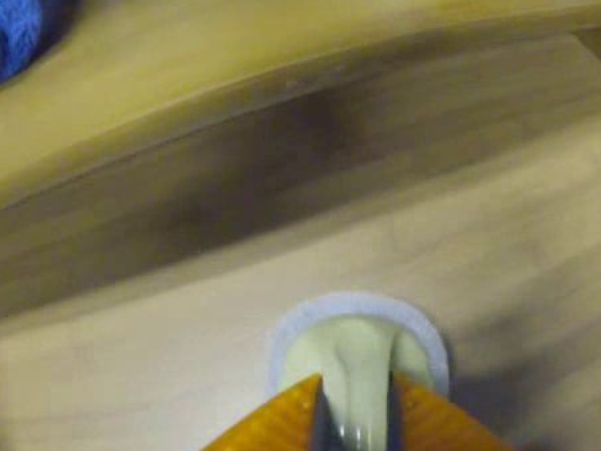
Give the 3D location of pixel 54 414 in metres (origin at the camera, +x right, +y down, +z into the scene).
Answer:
(-0.148, 0.124, 0.203)

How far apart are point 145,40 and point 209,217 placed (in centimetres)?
12.9

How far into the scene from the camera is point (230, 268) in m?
0.231

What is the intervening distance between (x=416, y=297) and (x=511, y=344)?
53 millimetres

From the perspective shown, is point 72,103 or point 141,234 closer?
point 72,103

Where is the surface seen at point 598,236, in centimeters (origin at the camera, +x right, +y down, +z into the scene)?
(15.8, 0.7, 19.6)

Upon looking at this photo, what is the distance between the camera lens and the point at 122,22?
0.161 metres

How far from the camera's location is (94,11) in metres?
0.179

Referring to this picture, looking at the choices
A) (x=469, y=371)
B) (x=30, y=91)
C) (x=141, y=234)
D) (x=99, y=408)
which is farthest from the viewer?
(x=141, y=234)

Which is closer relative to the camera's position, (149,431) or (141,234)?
(149,431)

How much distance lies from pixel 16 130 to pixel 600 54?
0.368 metres

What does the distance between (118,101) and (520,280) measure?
0.639ft

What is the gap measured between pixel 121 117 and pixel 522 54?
0.297m

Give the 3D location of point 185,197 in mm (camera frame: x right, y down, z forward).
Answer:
(-71, -19, 263)

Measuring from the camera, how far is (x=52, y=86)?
143 mm

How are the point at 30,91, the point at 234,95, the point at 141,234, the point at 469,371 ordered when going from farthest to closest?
the point at 141,234 > the point at 469,371 > the point at 30,91 > the point at 234,95

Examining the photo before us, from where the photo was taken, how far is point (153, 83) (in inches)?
5.07

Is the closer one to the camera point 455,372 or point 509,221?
point 455,372

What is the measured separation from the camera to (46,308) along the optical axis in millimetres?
241

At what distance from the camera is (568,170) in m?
0.222

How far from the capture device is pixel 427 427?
0.105m

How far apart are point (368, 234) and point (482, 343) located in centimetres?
8.5

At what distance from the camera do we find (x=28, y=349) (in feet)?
0.746
